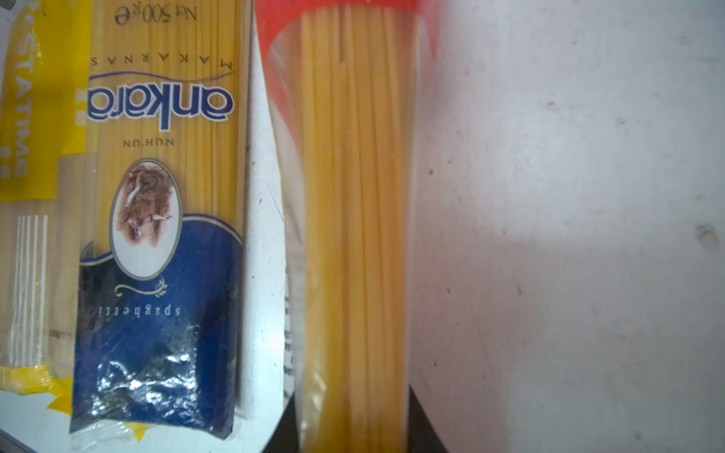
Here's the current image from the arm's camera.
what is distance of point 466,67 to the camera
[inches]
4.4 inches.
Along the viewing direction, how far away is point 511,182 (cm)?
10.4 centimetres.
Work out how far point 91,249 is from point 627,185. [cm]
24.0 centimetres.
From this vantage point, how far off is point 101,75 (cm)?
13.5 centimetres.
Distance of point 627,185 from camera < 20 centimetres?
Yes.
